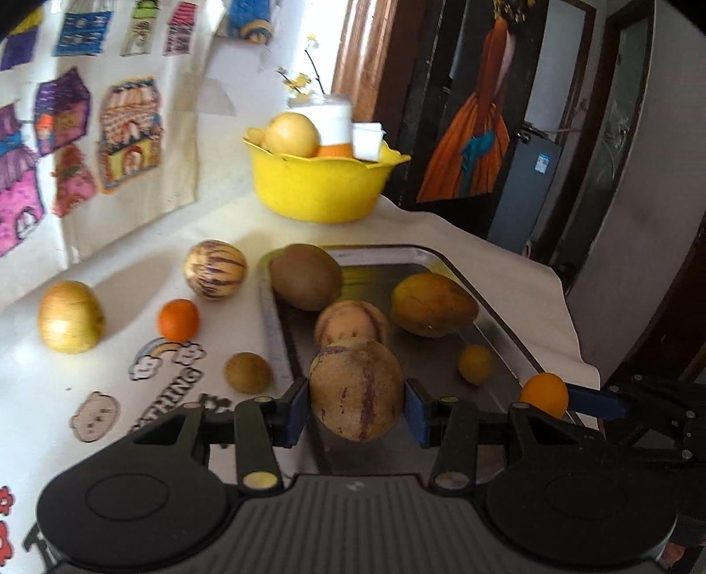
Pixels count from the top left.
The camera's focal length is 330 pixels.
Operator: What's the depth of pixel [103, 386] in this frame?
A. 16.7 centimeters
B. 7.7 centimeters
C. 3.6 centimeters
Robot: A
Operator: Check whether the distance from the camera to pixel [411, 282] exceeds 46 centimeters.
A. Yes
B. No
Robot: B
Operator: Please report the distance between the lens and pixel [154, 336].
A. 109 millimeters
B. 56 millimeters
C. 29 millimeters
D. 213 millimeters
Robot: D
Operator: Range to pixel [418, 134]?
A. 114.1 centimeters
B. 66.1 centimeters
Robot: B
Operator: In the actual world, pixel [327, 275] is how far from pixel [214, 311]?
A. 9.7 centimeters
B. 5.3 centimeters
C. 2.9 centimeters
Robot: A
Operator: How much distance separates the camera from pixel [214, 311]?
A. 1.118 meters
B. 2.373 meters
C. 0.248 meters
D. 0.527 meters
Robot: C
